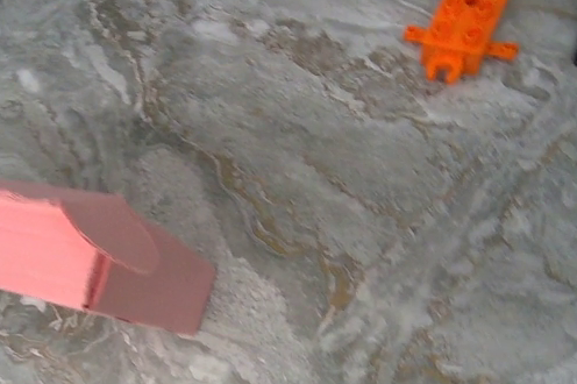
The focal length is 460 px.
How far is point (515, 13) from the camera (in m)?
0.253
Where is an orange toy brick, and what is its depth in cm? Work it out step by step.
Location: (456, 41)
Edge pixels: (404, 34), (493, 29)
Apparent size = sqrt((493 - 404)**2 + (34 - 29)**2) = 89 px
Actual size ~ 4.7 cm
Depth = focal length * actual size / apparent size = 460 * 4.7 / 89 = 24.3 cm
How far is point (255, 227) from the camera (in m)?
0.268
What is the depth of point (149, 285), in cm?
20.2
